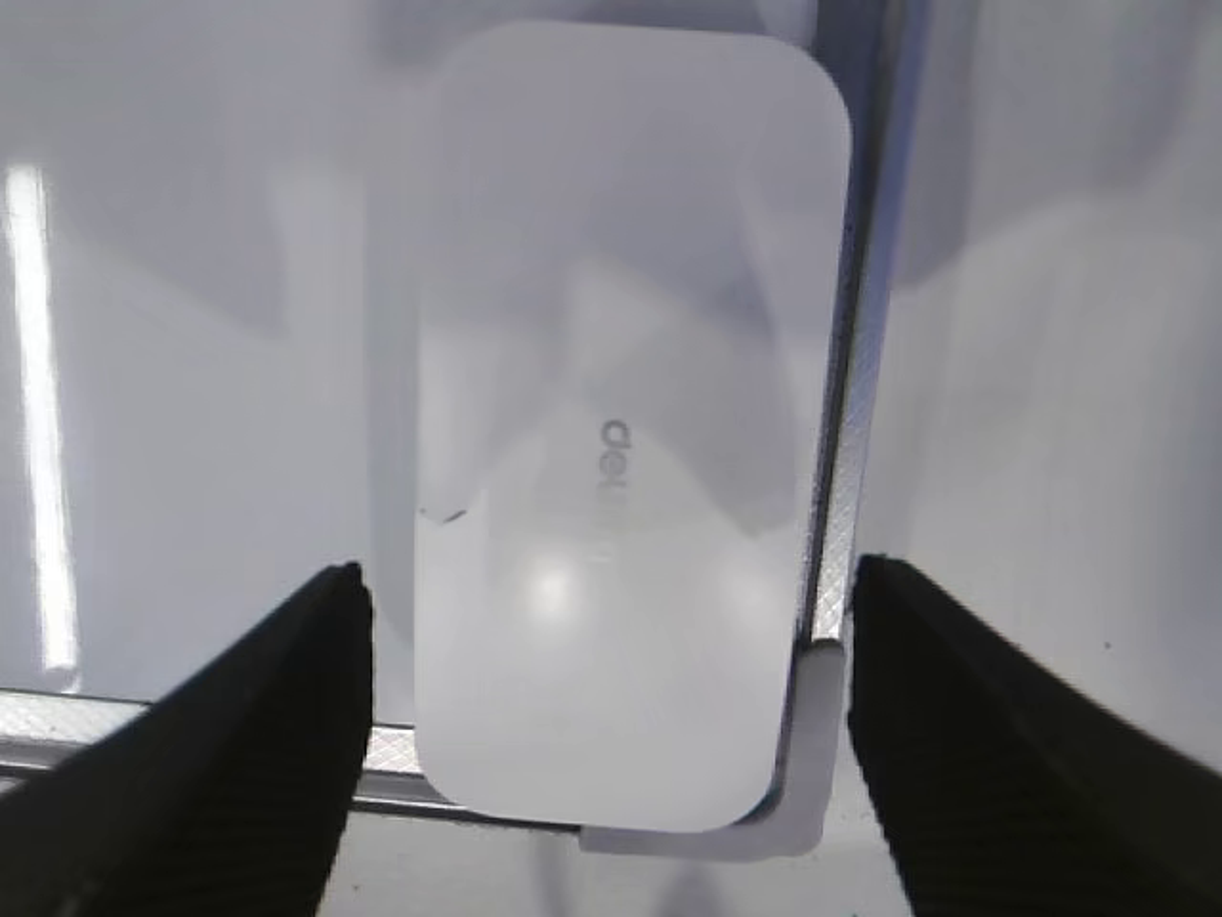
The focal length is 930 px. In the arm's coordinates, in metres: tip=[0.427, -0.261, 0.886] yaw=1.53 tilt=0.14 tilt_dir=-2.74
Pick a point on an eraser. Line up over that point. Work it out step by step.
Eraser: pixel (621, 440)
Where the gripper would land: (613, 533)
Offset right in the picture ~ 0.001 m
Offset up in the picture ~ 0.015 m
Picture right, in the arm's axes = (cos(yaw), sin(yaw)) = (cos(1.53), sin(1.53)) = (0.041, 0.999)
Picture up, in the arm's axes = (-sin(yaw), cos(yaw)) = (-0.999, 0.041)
Move = offset right * picture right + offset up * picture up = 0.001 * (0.041, 0.999) + 0.015 * (-0.999, 0.041) = (-0.015, 0.002) m
Target = tip + move = (0.427, -0.261) + (-0.015, 0.002) = (0.412, -0.259) m
Length of the move = sqrt((-0.015)**2 + 0.002**2) = 0.015 m
Lined up already (within 0.02 m)? 0.015 < 0.02, so yes
